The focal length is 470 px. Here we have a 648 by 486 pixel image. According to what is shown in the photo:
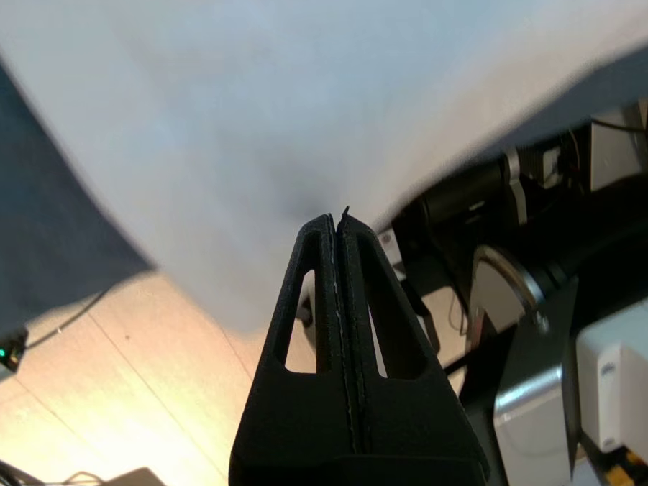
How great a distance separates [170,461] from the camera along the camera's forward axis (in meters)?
1.136

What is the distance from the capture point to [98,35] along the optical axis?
11.9 centimetres

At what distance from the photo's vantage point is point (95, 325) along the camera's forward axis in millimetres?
830

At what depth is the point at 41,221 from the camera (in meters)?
0.151

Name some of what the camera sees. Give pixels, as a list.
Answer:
- white cloth (235, 111)

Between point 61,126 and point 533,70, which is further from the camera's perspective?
point 533,70

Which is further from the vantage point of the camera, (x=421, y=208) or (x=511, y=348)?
(x=421, y=208)

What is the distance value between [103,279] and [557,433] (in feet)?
1.073

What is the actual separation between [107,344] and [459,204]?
2.208 feet

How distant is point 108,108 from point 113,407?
995 millimetres

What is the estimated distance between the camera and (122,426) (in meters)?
1.010

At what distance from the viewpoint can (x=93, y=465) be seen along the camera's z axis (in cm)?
105.1

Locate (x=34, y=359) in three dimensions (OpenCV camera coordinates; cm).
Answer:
(-52.8, 21.3, 82.4)

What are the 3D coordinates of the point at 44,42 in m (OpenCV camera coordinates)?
(-0.071, -0.051, 0.116)

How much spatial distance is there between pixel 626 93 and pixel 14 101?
260mm

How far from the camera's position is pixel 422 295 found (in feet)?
2.547

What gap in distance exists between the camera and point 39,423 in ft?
3.009

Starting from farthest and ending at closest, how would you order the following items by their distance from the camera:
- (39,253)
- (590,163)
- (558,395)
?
(590,163) → (558,395) → (39,253)
